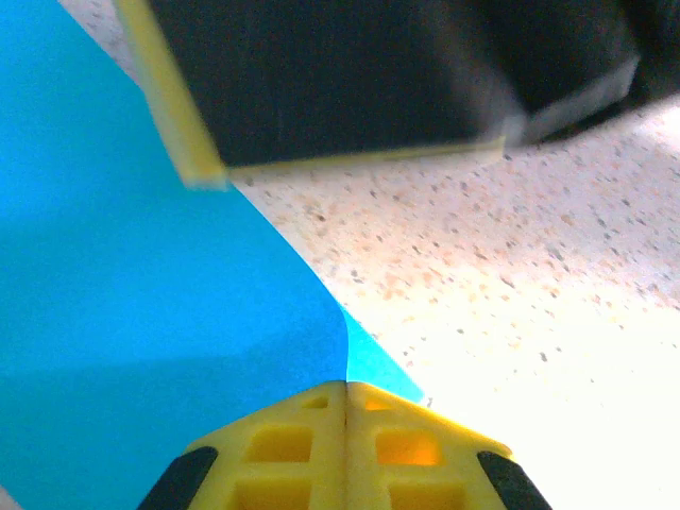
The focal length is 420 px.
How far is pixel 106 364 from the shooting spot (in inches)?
4.53

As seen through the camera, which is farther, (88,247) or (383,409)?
(88,247)

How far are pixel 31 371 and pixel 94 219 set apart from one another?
4.5 centimetres

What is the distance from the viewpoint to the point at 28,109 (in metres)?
0.128

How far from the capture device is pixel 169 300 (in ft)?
0.407

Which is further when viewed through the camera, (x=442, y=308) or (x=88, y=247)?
(x=442, y=308)

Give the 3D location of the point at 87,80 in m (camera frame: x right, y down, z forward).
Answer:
(-0.083, -0.057, 0.135)

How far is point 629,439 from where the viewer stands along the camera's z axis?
150 mm

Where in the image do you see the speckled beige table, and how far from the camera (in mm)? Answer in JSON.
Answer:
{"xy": [510, 276], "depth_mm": 157}

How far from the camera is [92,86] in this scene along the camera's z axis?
0.135 meters

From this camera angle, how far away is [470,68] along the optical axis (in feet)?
0.139

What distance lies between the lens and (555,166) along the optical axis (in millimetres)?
176

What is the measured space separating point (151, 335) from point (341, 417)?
7.2 cm

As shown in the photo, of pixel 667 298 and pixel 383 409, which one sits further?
pixel 667 298

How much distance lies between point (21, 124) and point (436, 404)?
0.159 meters

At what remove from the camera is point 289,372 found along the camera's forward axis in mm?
126

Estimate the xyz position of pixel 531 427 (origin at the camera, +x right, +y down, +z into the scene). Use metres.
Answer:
(0.067, 0.060, 0.143)
